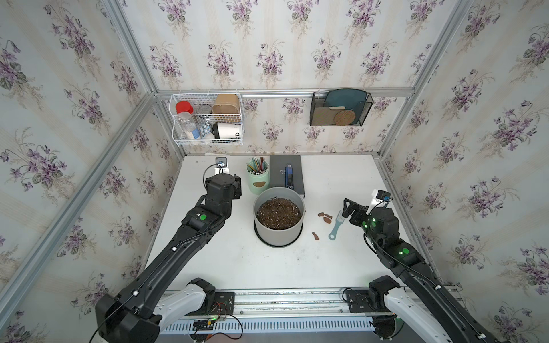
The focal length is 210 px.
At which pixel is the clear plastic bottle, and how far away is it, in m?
(188, 128), 0.922 m
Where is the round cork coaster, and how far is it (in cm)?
(342, 118), 99.2 cm
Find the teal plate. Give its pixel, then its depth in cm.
(352, 99), 95.0 cm
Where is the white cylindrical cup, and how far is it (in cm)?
(221, 131), 94.1 cm
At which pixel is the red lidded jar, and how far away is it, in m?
(182, 106), 0.932 m
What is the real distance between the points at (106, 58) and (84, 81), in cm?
11.2
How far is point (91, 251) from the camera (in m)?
0.656
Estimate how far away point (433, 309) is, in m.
0.475
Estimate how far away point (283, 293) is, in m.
0.778
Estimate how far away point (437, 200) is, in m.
0.893
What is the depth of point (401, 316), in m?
0.590
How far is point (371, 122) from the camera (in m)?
1.119
